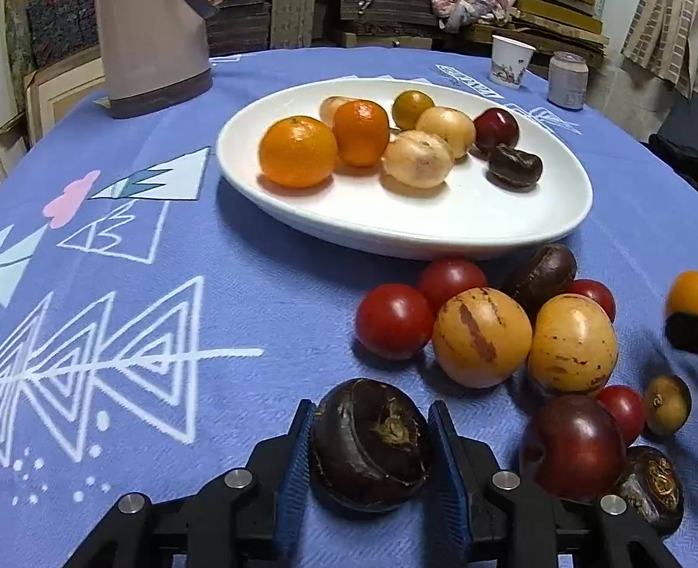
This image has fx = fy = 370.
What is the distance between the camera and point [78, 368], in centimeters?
13.7 cm
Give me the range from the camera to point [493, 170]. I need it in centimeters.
24.0 cm
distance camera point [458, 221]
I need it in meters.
0.208 m
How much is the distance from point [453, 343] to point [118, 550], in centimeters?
11.6 cm
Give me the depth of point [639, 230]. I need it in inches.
9.4 in
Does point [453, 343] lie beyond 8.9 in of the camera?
No
